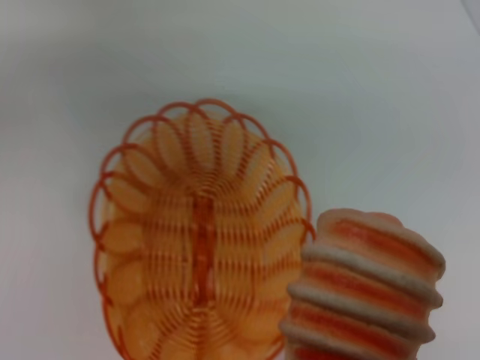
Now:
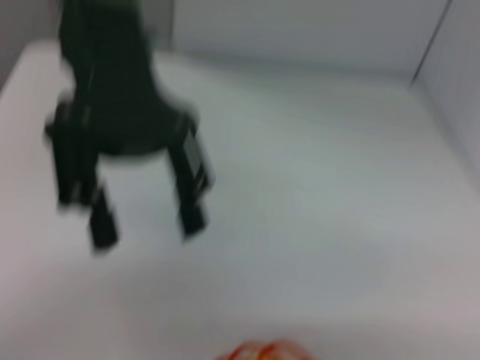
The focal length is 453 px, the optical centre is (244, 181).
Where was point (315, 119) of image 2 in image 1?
out of view
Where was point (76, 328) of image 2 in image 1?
[16, 110]
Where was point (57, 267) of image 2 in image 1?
out of view
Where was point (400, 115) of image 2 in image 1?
out of view
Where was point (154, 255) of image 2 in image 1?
[89, 36]
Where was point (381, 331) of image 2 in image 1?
[325, 99]
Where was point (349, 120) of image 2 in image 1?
out of view
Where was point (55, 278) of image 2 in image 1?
out of view
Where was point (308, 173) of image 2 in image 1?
out of view
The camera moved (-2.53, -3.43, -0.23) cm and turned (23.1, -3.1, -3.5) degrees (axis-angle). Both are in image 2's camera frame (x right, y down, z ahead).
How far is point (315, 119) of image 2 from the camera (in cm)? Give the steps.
In image 1: out of view, so can't triangulate
Estimated depth ≈ 63.7 cm
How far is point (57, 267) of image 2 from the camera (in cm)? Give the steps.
In image 1: out of view, so can't triangulate
Estimated depth ≈ 39.7 cm
